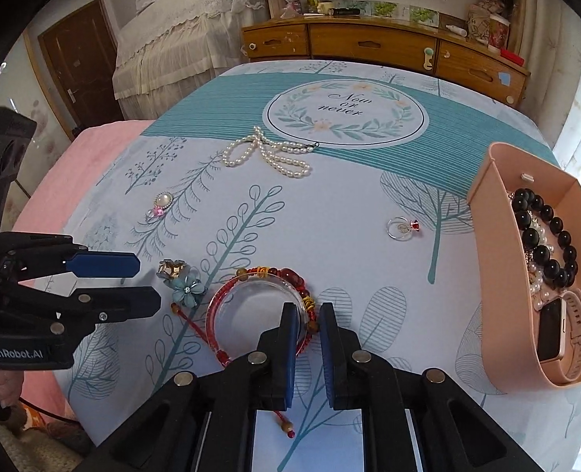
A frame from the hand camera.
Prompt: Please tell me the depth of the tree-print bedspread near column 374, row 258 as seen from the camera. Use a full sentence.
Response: The tree-print bedspread near column 374, row 258 has a depth from the camera of 14.2 cm.

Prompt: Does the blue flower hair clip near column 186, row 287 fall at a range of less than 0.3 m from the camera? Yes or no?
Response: Yes

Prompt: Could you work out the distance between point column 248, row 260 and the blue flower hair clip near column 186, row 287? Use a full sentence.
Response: The actual distance between point column 248, row 260 and the blue flower hair clip near column 186, row 287 is close to 4.5 cm.

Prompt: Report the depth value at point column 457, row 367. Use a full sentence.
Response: Point column 457, row 367 sits 9.4 cm from the camera.

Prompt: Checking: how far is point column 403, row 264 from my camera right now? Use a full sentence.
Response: Point column 403, row 264 appears at a camera distance of 13.6 cm.

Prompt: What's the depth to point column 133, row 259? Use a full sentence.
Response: The range from the camera to point column 133, row 259 is 15.0 cm.

